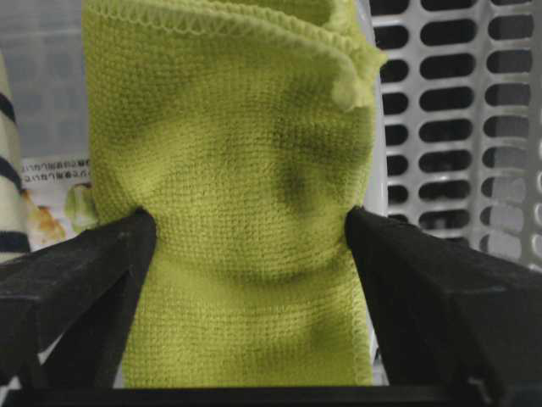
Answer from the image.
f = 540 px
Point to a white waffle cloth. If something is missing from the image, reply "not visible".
not visible

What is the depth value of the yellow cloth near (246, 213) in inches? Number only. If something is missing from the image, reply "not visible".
5.9

